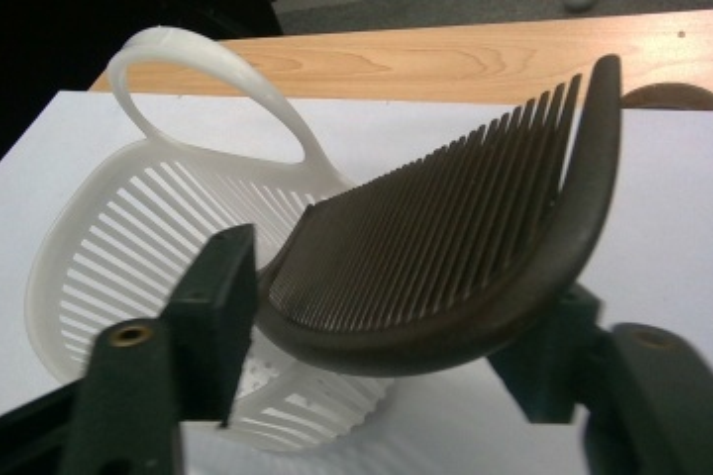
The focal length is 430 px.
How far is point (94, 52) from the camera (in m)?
1.085
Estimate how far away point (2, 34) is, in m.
0.912
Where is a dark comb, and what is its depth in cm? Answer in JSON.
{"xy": [405, 311], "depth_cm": 5.8}
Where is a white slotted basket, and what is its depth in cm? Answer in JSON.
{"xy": [173, 190], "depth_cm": 20.6}
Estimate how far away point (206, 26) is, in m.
1.289
